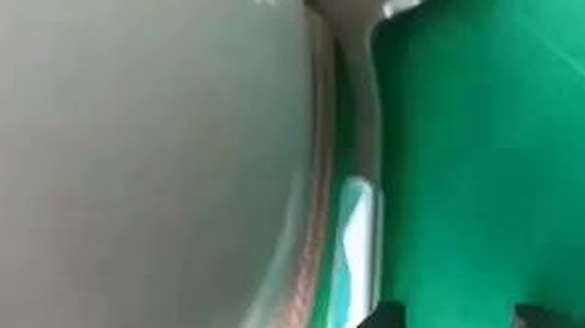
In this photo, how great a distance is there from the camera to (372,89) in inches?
4.66

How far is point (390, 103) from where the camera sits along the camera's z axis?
0.392 ft

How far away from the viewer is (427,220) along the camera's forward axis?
0.12m

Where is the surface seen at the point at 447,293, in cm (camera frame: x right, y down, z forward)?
(2.9, 2.4, 11.5)

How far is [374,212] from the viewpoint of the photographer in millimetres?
120

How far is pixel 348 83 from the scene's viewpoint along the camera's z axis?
0.12m

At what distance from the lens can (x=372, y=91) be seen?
0.12 m

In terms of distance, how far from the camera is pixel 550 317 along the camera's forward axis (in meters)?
0.09

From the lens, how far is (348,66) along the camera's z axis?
117 millimetres

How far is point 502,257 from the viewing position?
10.6 centimetres
